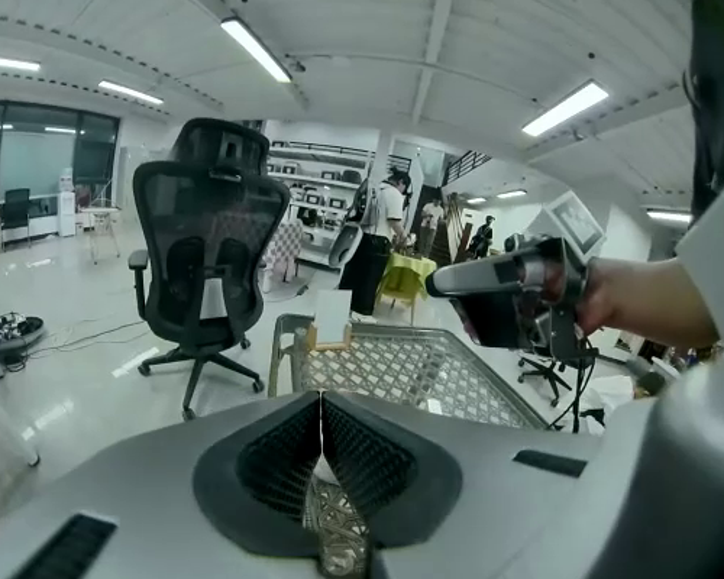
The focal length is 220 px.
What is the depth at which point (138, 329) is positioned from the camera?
104.1 centimetres

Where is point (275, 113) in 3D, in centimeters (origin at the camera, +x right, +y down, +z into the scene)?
(-154.5, -345.2, 330.5)

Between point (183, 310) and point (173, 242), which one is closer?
point (173, 242)

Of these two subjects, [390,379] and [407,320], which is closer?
[390,379]

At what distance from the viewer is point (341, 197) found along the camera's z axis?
3425mm

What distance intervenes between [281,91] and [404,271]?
351.8 centimetres

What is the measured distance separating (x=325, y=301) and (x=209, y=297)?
485 millimetres

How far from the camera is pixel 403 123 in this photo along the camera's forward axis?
3228 mm

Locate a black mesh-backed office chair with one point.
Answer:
(206, 261)

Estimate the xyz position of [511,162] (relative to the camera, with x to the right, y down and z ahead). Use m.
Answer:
(2.720, -2.174, 3.257)

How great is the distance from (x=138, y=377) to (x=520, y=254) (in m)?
1.533

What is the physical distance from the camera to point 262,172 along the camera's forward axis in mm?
653

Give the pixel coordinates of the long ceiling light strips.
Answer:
[259,47]

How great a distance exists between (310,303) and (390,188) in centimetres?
140.1

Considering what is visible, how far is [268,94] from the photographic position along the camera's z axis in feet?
8.997

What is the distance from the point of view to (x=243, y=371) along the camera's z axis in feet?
3.296

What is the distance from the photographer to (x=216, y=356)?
966mm

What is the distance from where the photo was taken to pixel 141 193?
0.391m

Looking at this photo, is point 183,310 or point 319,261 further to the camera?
point 319,261
